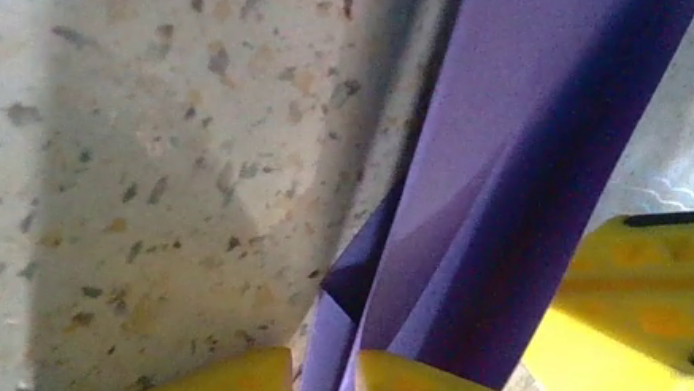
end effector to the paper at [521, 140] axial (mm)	31
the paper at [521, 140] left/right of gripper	right
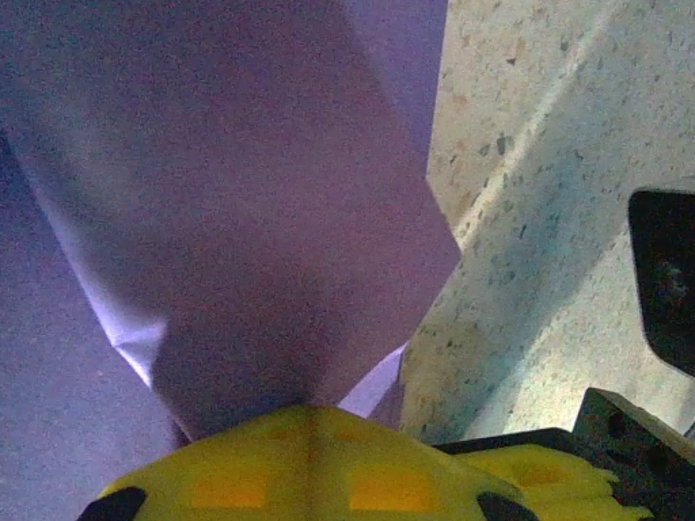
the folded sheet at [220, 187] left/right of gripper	left
